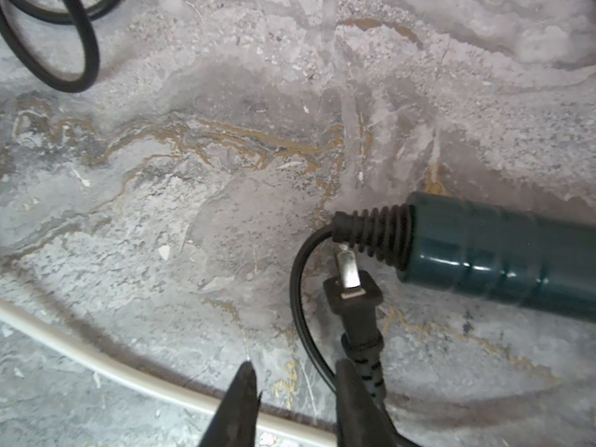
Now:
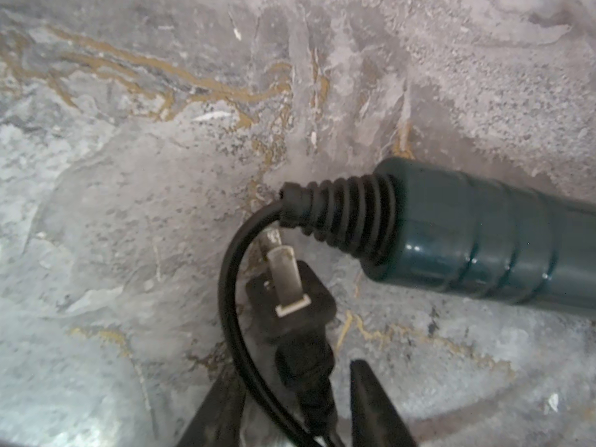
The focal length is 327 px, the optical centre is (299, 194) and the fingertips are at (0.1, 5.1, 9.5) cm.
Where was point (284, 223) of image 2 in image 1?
[335, 238]
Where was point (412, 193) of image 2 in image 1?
[421, 218]
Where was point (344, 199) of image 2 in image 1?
[375, 223]
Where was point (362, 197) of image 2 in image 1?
[387, 221]
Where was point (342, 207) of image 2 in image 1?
[373, 228]
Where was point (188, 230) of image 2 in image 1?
[274, 241]
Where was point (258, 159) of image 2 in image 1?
[320, 192]
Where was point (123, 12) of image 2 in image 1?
[237, 105]
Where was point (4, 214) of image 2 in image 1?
[171, 228]
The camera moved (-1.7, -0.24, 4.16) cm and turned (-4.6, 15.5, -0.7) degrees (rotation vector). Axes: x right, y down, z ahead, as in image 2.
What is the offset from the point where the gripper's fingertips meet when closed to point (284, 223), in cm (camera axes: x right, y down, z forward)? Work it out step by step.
Same point in image 1: (335, 238)
Lens distortion: small
With the camera's turn undone = (335, 238) rotated by (4.6, -15.5, 0.7) degrees = (246, 211)
Shift in x = 246 - 284 = -38 px
Pixels from centre = 246 - 299 = -53 px
Depth = (focal length · move right - pixels from centre · move ahead) / shift = (327 · (-1.7) - (-53) · 4.16) / (-38) = (-555.9 - (-220.48)) / (-38) = -335.42 / (-38) = 8.8 cm
Right of the camera = (x - centre x) · depth / focal length = (284 - 299) · 8.8 / 327 = -0.4 cm
Down from the camera = (y - centre y) · depth / focal length = (223 - 194) · 8.8 / 327 = 0.8 cm
From the fingertips = (right, down, depth) - fingertips = (-0.4, 0.8, 8.8) - (0.1, 5.1, 9.5) = (-0.5, -4.3, -0.7) cm
Between the fingers? no
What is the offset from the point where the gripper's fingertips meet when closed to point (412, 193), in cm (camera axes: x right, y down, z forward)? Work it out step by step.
Same point in image 1: (421, 218)
Lens distortion: small
With the camera's turn undone = (421, 218) rotated by (4.6, -15.5, 0.7) degrees = (327, 192)
Shift in x = 327 - 412 = -85 px
Pixels from centre = 327 - 299 = 28 px
Depth = (focal length · move right - pixels from centre · move ahead) / shift = (327 · (-1.7) - 28 · 4.16) / (-85) = (-555.9 - 116.48) / (-85) = -672.38 / (-85) = 7.9 cm
Right of the camera = (x - centre x) · depth / focal length = (412 - 299) · 7.9 / 327 = 2.7 cm
Down from the camera = (y - centre y) · depth / focal length = (193 - 194) · 7.9 / 327 = 0.0 cm
From the fingertips = (right, down, depth) - fingertips = (2.7, 0.0, 7.9) - (0.1, 5.1, 9.5) = (2.6, -5.1, -1.6) cm
Between the fingers? no
